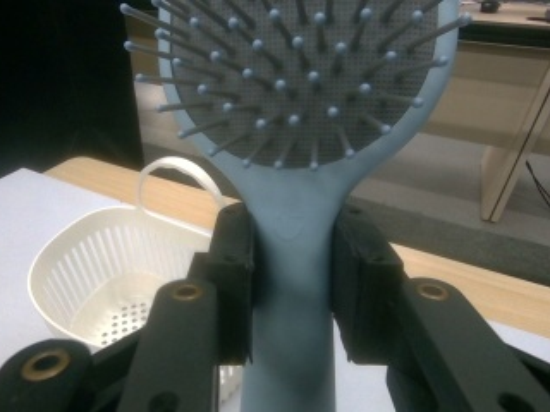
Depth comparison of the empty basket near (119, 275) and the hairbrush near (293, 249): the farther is the empty basket.
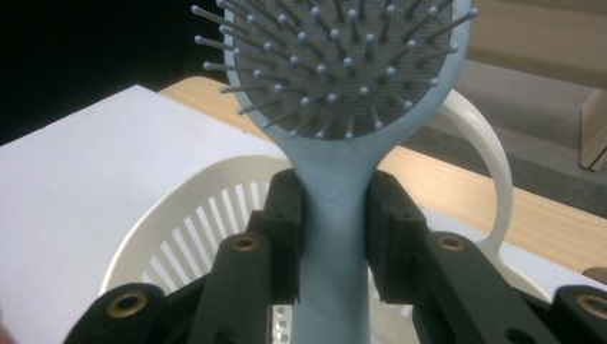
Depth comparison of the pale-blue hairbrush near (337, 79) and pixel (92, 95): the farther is pixel (92, 95).
